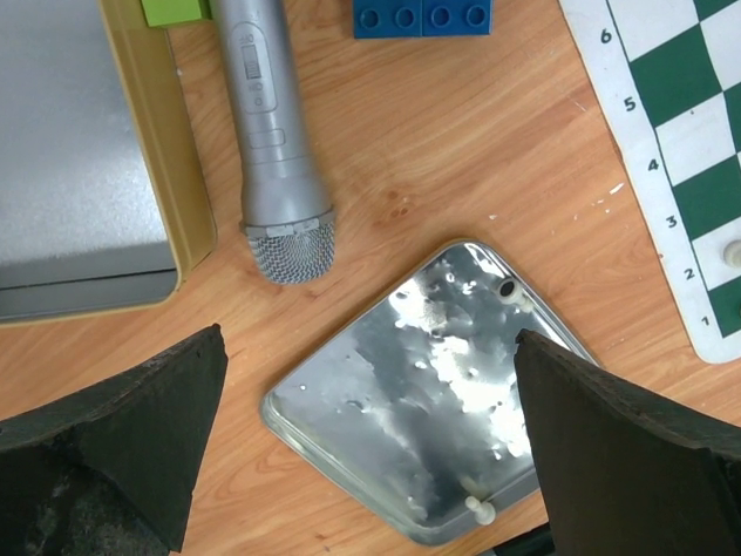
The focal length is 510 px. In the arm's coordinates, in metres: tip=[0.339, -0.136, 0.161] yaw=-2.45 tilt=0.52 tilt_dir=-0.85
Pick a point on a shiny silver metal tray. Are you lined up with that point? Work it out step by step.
Shiny silver metal tray: at (395, 408)
Going straight down, the gripper lands at: (376, 215)
Gap right in the image: about 0.015 m
Gap up in the image: about -0.133 m
Image right, in the arm's axes = (cos(yaw), sin(yaw)) = (cos(-2.45), sin(-2.45)) = (-0.770, -0.638)
Image up, in the arm's axes = (-sin(yaw), cos(yaw)) = (0.638, -0.770)
Move = gap right * image right + gap up * image up = 0.015 * (-0.770, -0.638) + (-0.133) * (0.638, -0.770) = (-0.096, 0.093) m
New position = tip + move = (0.339, -0.136) + (-0.096, 0.093) = (0.243, -0.043) m
Length of the move = sqrt((-0.096)^2 + 0.093^2) = 0.134 m
Lined up (within 0.02 m)? 0.134 >= 0.02, so no
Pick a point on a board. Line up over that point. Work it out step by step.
Board: at (726, 69)
Going straight down, the gripper lands at: (376, 215)
Gap right in the image: about 0.178 m
Gap up in the image: about 0.080 m
Image right, in the arm's axes = (cos(yaw), sin(yaw)) = (cos(-2.45), sin(-2.45)) = (-0.770, -0.638)
Image up, in the arm's axes = (-sin(yaw), cos(yaw)) = (0.638, -0.770)
Move = gap right * image right + gap up * image up = 0.178 * (-0.770, -0.638) + 0.080 * (0.638, -0.770) = (-0.086, -0.175) m
New position = tip + move = (0.339, -0.136) + (-0.086, -0.175) = (0.253, -0.311) m
Length of the move = sqrt((-0.086)^2 + (-0.175)^2) = 0.195 m
Lined up before the move (within 0.02 m)? 0.195 >= 0.02, so no
